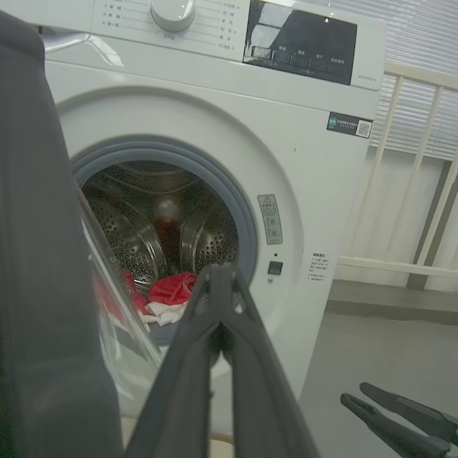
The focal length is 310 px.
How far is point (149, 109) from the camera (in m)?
0.42
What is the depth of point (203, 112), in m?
0.43
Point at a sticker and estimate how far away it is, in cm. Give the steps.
Pixel: (269, 208)
Opposite edges: (266, 194), (276, 244)
Span in pixels = sqrt((276 - 266)^2 + (244 - 194)^2) = 51 px
Real span ≈ 8.0 cm
Depth = focal length * real span / span in pixels = 310 * 8.0 / 51 = 48.6 cm
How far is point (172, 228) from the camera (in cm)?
83.1
